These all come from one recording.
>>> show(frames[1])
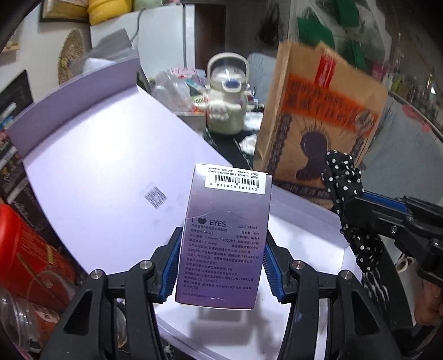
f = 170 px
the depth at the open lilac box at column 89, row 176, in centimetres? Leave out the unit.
14.9
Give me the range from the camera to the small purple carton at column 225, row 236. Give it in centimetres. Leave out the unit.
9.5
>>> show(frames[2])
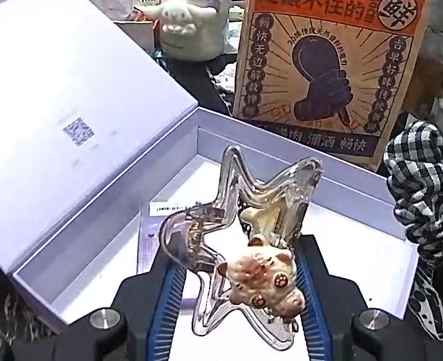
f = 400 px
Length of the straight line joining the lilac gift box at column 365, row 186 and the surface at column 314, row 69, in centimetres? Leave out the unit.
10.8
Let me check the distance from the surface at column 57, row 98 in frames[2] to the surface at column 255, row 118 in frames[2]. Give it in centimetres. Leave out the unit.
17.4
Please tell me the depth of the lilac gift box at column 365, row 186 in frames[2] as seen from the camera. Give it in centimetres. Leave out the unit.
31.3
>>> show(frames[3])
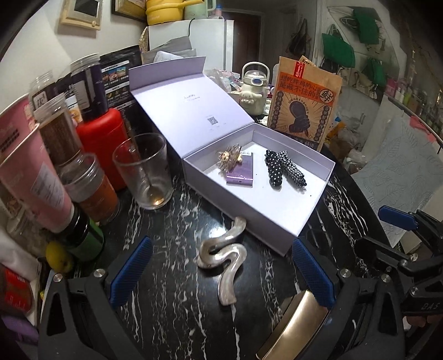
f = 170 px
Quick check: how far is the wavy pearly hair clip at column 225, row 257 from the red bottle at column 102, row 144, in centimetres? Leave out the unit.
26.2
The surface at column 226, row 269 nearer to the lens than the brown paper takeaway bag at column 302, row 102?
Yes
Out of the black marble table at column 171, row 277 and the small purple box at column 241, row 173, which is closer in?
black marble table
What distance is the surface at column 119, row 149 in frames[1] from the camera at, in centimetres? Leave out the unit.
17.9
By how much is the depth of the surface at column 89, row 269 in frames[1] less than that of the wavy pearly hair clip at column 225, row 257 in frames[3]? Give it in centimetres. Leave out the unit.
8.3
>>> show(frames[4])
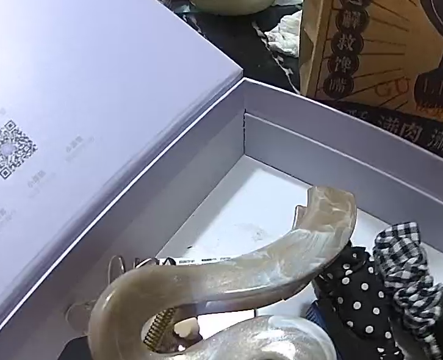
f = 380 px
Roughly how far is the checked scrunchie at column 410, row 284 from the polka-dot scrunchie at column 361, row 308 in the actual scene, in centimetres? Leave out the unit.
2.3
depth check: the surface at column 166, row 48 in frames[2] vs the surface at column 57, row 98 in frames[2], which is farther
surface at column 166, row 48 in frames[2]
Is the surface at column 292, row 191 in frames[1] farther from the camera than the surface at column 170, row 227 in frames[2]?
Yes
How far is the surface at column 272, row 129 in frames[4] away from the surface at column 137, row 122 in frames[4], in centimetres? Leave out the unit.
7.6
